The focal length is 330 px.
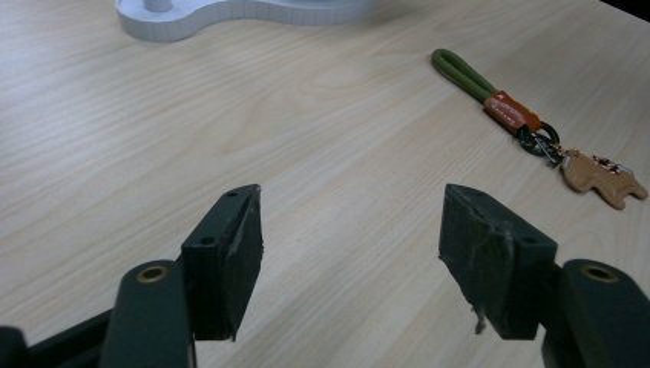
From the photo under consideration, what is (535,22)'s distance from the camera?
36.3cm

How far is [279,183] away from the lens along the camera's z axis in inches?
7.24

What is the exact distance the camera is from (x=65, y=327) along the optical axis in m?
0.128

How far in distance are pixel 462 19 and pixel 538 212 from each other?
23.5 cm

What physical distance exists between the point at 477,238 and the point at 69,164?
19.4 cm

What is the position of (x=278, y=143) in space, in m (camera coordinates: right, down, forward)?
(-0.028, -0.025, 0.202)

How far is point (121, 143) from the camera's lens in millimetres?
185

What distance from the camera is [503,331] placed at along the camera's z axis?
0.073 m

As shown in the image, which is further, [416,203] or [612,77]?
[612,77]

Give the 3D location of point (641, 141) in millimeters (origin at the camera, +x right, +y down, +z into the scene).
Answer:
(247, -33, 258)

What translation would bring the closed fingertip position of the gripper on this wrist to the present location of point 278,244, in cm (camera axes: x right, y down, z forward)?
(-3.2, 2.2, 4.9)

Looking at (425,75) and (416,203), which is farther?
(425,75)

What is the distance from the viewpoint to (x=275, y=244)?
0.531ft

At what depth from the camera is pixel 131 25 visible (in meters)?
0.238

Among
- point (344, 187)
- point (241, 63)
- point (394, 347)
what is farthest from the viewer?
point (241, 63)

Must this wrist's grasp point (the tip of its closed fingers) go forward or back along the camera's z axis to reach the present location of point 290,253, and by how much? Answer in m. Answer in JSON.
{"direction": "forward", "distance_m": 0.047}

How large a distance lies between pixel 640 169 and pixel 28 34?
441 millimetres

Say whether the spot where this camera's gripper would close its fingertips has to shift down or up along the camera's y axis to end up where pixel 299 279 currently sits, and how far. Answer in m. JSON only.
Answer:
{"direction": "down", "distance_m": 0.037}

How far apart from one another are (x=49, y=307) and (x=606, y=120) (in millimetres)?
379

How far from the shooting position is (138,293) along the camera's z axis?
0.201ft

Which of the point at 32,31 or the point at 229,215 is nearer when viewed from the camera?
the point at 229,215

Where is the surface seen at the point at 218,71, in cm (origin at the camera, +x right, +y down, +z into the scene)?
(-7.5, -8.0, 23.5)

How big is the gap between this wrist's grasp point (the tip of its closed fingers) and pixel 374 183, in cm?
8.3

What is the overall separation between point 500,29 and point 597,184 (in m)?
0.203

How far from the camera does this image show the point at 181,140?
192 millimetres

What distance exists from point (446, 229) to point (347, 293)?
0.233 ft

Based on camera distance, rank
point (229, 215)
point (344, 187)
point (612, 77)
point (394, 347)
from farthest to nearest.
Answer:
point (612, 77) → point (344, 187) → point (394, 347) → point (229, 215)
